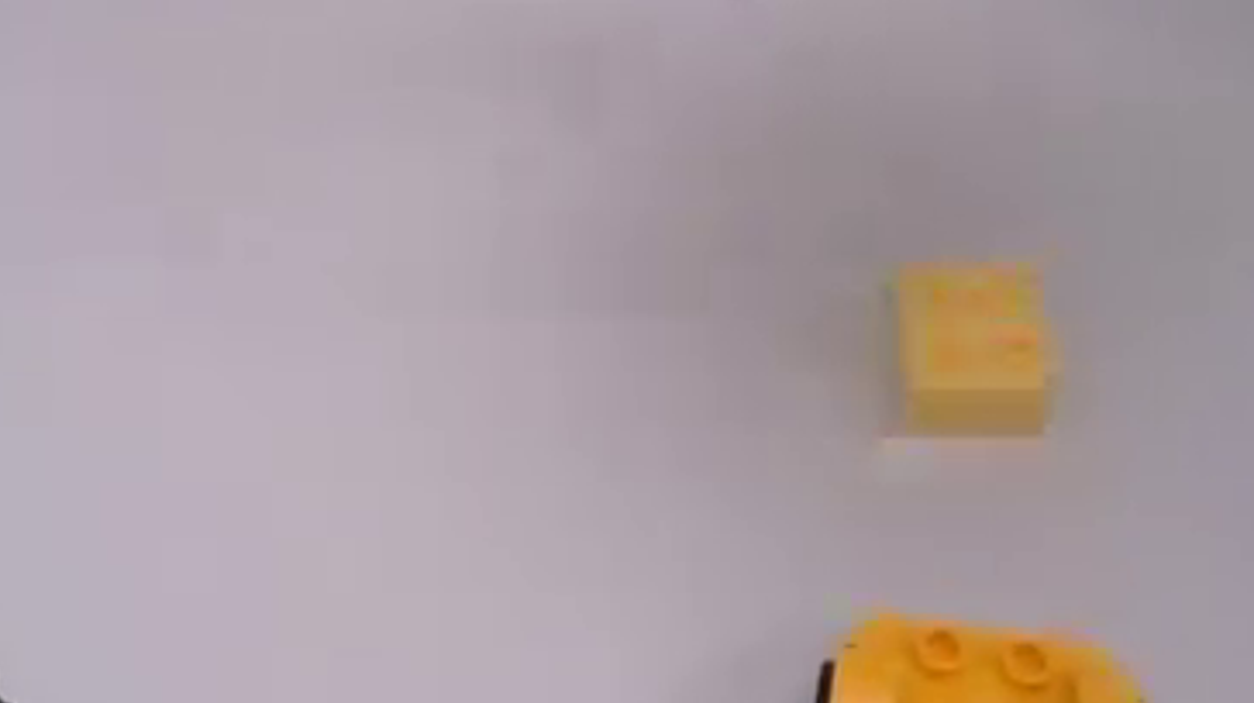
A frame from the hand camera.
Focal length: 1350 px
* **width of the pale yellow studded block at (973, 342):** 1.3 inches
